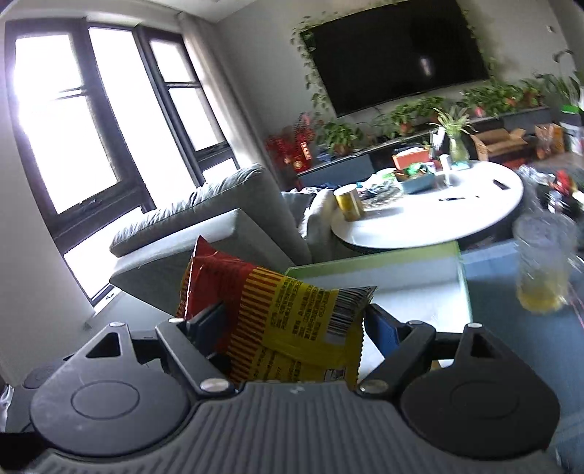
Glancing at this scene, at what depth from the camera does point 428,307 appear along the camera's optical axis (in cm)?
32.7

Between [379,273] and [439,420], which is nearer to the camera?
[439,420]

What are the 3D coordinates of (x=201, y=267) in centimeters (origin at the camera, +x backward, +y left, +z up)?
(-13.7, 4.9, -1.4)

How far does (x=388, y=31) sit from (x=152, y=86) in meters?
2.013

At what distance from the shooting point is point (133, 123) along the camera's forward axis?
4.641 feet

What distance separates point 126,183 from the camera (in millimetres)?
1237

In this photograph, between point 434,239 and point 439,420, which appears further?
point 434,239

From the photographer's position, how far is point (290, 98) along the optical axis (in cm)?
227.9

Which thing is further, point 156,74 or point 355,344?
point 156,74

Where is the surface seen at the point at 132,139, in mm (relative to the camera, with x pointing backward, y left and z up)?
(-1401, 1017, 640)

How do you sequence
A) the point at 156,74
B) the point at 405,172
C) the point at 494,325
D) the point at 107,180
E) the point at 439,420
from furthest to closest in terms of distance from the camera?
the point at 156,74 → the point at 107,180 → the point at 405,172 → the point at 494,325 → the point at 439,420

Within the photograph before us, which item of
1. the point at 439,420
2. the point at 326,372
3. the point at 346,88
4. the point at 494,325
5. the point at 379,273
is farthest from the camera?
the point at 346,88

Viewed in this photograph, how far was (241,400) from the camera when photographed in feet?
0.165

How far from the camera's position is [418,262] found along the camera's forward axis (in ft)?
1.171

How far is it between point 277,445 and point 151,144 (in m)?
1.906

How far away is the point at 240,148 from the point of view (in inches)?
88.35

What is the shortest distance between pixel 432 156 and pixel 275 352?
4.045 ft

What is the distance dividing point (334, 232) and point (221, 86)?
1889 mm

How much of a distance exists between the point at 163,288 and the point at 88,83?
133.4 centimetres

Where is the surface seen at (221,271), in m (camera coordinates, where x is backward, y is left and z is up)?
(-0.136, 0.037, -0.015)

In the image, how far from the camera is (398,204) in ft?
3.046

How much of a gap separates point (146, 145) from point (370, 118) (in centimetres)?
186.8

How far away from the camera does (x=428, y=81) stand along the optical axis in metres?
1.887
